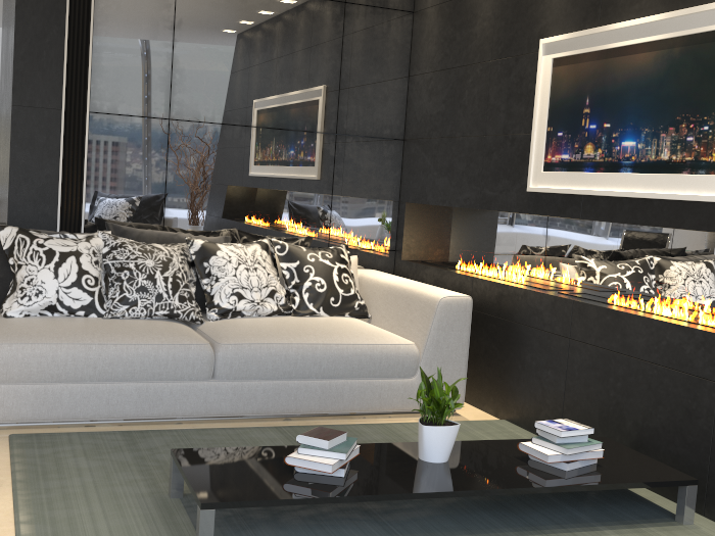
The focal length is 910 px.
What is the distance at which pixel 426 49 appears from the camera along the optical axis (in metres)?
6.08

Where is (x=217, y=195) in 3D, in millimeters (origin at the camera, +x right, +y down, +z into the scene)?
(-915, -472, 5859)

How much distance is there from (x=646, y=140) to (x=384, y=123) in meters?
2.46

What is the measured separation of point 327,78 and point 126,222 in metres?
1.65

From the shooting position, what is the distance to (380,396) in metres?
4.92

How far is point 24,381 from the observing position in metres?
4.18

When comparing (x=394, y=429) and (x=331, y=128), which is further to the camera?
(x=331, y=128)

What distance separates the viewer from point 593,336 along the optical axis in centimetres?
441

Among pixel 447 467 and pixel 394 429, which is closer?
pixel 447 467

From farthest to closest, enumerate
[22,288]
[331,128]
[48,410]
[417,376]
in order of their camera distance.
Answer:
[331,128]
[417,376]
[22,288]
[48,410]

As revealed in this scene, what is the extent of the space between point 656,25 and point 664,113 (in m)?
0.40

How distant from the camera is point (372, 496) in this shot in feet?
10.3

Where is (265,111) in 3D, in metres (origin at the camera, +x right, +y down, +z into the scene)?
(-0.61, -1.03, 5.93)

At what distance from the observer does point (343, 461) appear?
3.34m

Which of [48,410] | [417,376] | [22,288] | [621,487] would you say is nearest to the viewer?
[621,487]

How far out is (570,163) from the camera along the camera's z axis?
15.1 feet

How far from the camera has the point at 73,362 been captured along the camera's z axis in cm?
425

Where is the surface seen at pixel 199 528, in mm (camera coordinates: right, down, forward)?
(-514, 847, 2929)

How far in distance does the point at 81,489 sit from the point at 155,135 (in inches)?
110

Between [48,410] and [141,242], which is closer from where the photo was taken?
[48,410]

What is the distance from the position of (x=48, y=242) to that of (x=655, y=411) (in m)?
3.15

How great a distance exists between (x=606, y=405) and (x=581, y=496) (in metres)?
0.59

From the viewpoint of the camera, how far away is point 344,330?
5.01 m
